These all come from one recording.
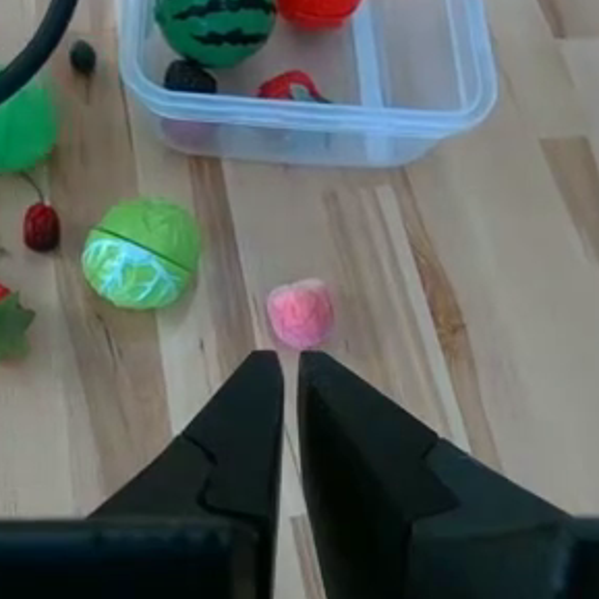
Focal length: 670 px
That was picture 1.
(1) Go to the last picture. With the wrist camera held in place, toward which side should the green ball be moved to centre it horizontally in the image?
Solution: Right
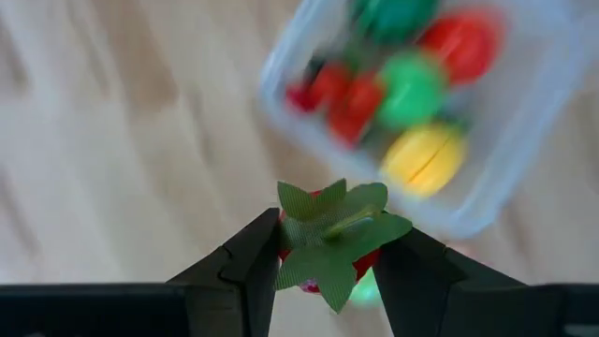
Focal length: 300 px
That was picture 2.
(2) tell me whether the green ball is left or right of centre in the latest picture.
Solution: Right
